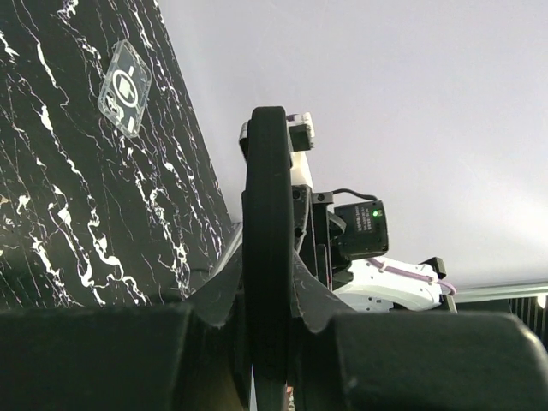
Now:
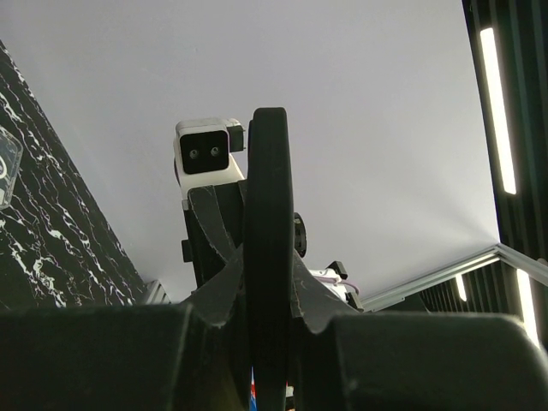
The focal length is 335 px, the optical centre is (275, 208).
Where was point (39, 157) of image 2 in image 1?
[163, 88]
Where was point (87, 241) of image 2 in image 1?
[193, 176]
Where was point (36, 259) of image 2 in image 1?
[152, 189]
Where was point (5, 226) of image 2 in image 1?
[132, 154]
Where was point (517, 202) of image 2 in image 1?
out of view
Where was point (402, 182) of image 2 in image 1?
[533, 178]
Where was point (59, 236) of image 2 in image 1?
[171, 169]
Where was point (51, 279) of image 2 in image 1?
[162, 210]
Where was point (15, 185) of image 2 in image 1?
[143, 115]
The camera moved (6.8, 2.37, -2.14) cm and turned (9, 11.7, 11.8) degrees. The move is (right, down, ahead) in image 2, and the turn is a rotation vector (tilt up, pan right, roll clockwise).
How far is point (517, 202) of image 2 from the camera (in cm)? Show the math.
Same point in image 1: out of view, so can't triangulate
Depth ~ 247.1 cm
